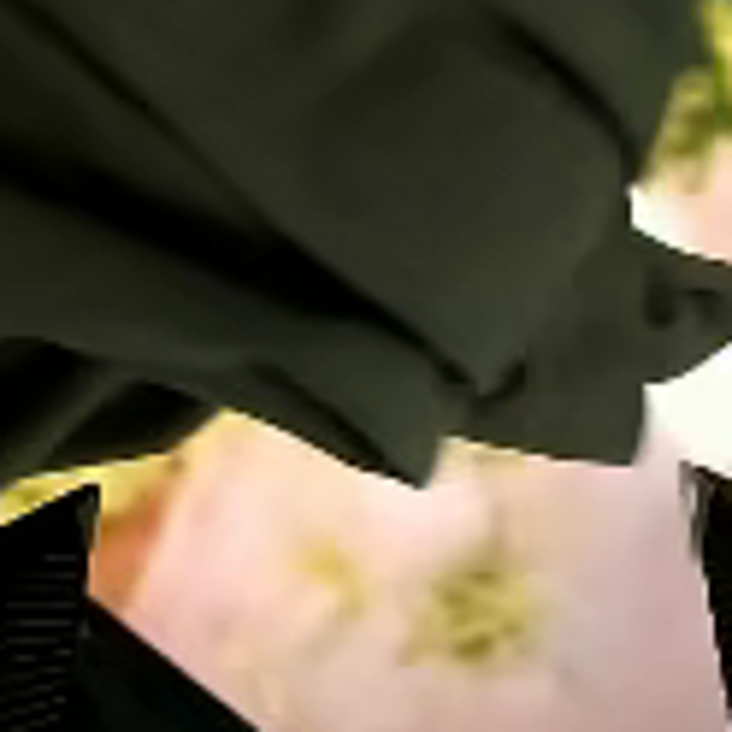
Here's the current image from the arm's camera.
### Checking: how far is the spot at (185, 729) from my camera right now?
About 32.2cm

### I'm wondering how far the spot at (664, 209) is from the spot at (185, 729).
About 16.1cm

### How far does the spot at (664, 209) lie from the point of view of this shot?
About 32.8cm

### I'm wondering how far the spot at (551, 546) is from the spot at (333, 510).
About 5.6cm

